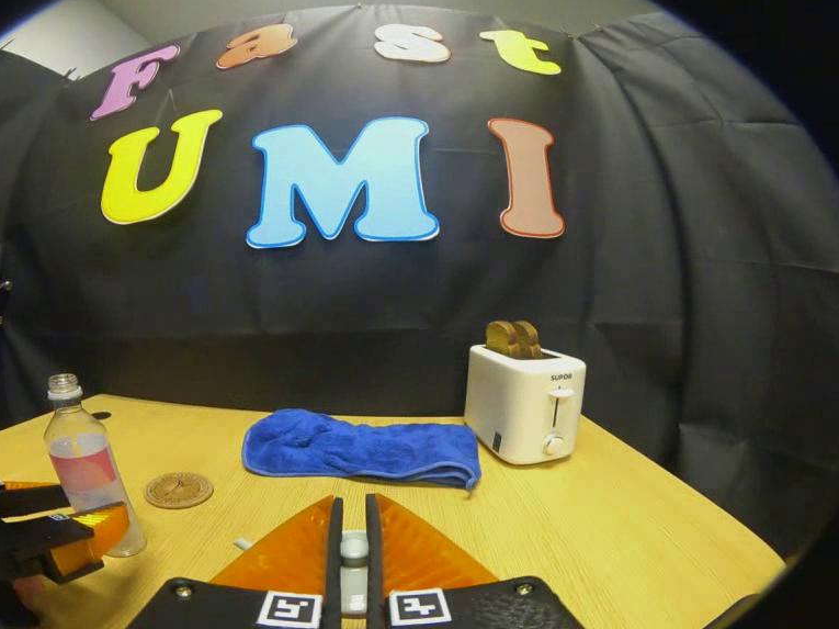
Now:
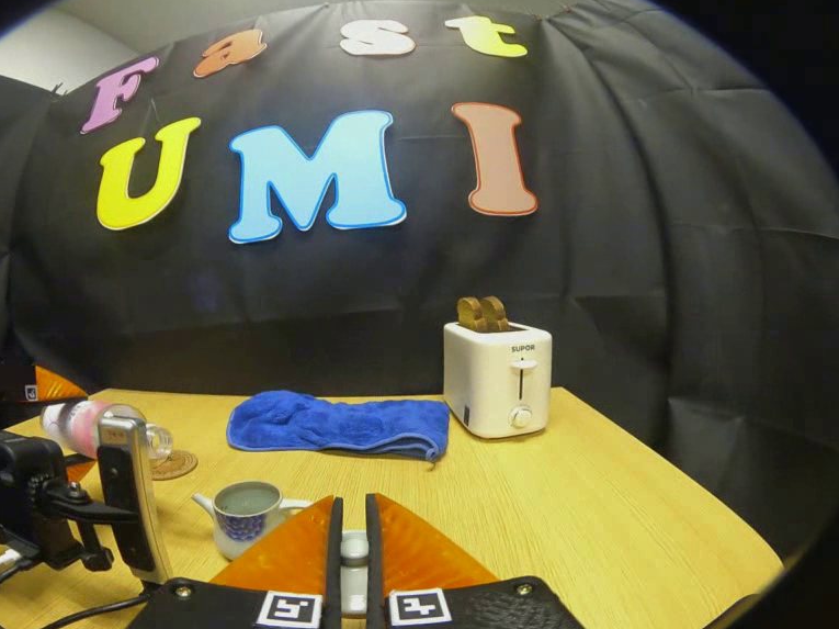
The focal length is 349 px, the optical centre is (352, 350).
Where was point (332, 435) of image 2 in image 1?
[361, 461]
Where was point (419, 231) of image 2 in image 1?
[449, 247]
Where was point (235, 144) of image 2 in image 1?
[258, 141]
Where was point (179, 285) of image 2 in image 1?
[187, 289]
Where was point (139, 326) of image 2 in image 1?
[141, 330]
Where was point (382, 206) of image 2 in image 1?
[414, 220]
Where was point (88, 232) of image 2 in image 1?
[91, 225]
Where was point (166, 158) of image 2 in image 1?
[181, 151]
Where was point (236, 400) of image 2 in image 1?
[248, 417]
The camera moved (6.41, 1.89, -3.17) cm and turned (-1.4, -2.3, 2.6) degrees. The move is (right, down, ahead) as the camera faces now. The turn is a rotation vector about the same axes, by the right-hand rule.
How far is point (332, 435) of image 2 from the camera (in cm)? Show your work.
Match in image 1: (361, 461)
Lens distortion: too large to triangulate
Depth by eye ~ 47.7 cm
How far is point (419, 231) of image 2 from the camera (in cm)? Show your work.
Match in image 1: (449, 247)
Lens distortion: too large to triangulate
Depth by eye ~ 60.9 cm
